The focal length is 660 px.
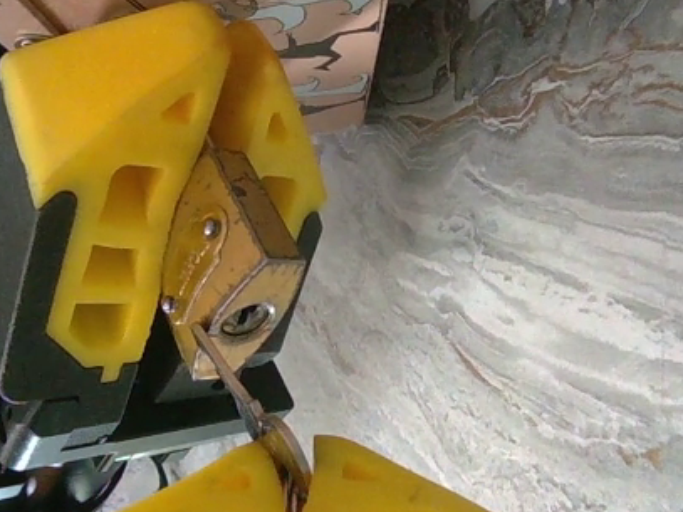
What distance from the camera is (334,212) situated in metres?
0.286

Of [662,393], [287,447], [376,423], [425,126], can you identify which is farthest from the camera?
[376,423]

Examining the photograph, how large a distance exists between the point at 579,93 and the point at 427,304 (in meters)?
0.092

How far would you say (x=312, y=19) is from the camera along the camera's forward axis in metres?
0.144

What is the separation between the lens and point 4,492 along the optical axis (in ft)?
0.411

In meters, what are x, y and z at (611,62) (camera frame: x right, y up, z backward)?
(0.061, 0.044, -0.151)

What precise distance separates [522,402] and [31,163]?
145mm

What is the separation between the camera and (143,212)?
0.342ft

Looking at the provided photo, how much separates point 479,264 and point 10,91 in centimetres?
13.9

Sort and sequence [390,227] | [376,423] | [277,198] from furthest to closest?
[376,423] → [390,227] → [277,198]

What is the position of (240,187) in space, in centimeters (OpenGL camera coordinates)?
(-1.6, 1.1, -10.1)

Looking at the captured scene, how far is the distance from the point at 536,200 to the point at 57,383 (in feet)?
0.410

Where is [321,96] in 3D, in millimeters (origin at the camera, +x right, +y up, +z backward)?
(-6, 48, -198)

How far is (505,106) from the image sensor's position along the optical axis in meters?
0.183

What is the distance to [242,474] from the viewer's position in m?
0.082

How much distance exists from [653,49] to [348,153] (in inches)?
5.70

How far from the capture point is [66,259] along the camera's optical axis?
9.8 cm

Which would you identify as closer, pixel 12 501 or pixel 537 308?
pixel 12 501

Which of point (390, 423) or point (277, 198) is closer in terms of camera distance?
point (277, 198)

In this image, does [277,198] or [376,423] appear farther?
[376,423]

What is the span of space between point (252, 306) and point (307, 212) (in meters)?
0.034

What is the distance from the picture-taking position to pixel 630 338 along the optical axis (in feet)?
0.502

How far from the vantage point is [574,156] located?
16.3cm
